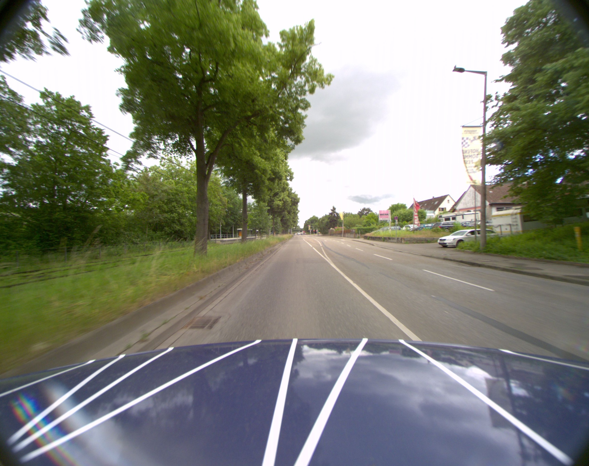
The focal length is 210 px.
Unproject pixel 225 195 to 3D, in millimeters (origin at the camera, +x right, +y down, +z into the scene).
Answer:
(-18923, -10869, 56098)

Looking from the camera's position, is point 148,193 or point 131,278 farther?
point 148,193

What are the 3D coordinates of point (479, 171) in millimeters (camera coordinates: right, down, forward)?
(11441, -3965, 12846)

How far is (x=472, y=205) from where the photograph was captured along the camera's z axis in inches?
1389

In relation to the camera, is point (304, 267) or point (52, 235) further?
point (52, 235)

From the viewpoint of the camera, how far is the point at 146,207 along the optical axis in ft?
80.7

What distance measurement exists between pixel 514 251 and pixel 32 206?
29.4 meters

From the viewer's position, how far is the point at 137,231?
79.0 ft

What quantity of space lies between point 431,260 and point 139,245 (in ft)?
90.6

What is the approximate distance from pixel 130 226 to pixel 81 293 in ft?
80.4

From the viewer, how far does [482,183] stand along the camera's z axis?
1275cm

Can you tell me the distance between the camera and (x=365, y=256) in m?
13.5

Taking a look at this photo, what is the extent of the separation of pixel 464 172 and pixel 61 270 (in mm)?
25019

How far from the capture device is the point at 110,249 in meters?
18.8

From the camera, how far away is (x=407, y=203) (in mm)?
78966

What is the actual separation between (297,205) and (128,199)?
22.1 metres

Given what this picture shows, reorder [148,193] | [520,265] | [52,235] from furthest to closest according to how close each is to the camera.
1. [148,193]
2. [52,235]
3. [520,265]

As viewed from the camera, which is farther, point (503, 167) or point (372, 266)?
point (503, 167)

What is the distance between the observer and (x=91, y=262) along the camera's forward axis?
50.8ft

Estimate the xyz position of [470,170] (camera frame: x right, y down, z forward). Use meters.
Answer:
(11.05, -4.04, 13.05)

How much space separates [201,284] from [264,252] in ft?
32.9

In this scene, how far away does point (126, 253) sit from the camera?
19875 millimetres

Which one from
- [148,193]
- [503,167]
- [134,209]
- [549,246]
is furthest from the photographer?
[148,193]
